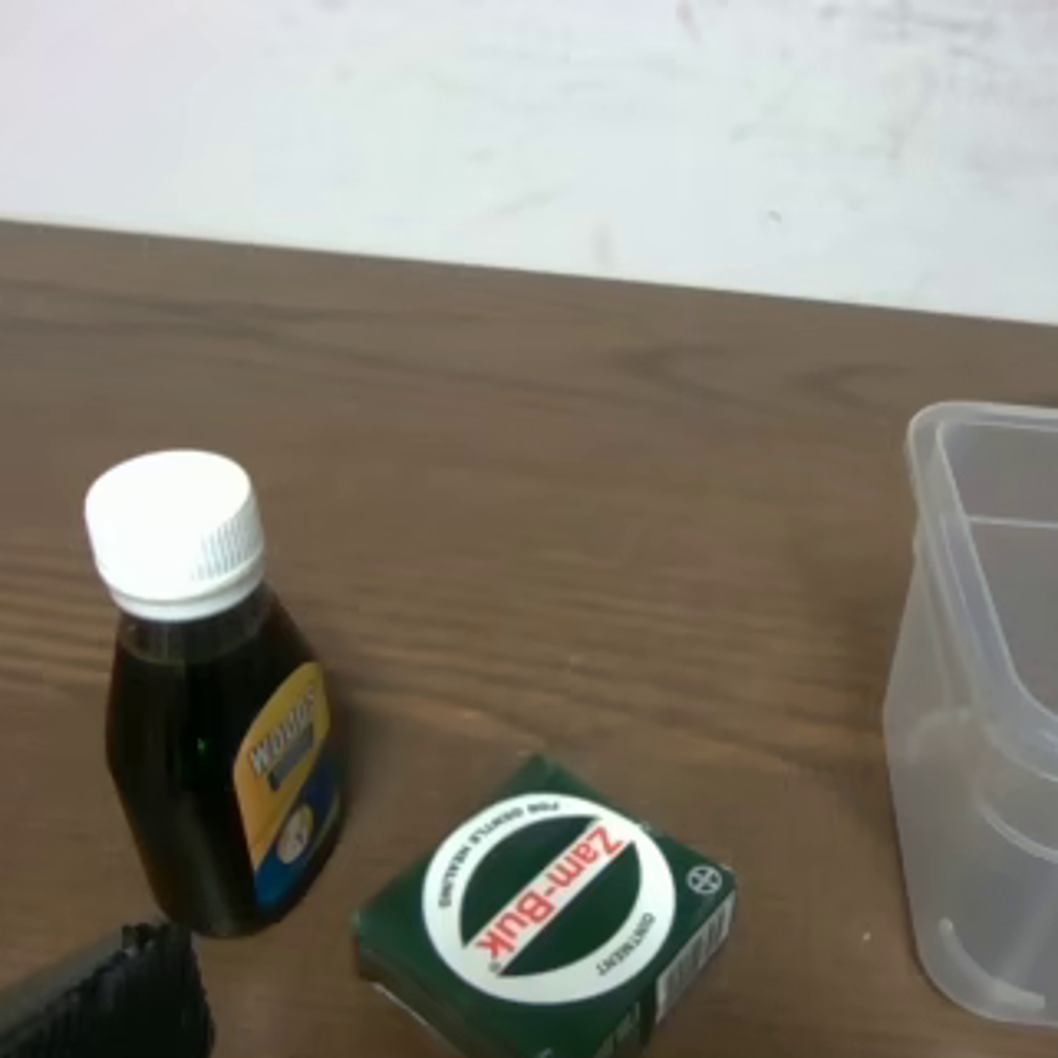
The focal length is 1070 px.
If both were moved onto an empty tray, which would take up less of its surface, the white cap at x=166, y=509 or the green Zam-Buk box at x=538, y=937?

The white cap

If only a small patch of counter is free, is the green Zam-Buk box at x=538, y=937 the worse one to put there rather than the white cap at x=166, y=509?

Yes

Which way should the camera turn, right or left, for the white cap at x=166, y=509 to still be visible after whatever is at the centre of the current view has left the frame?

Left

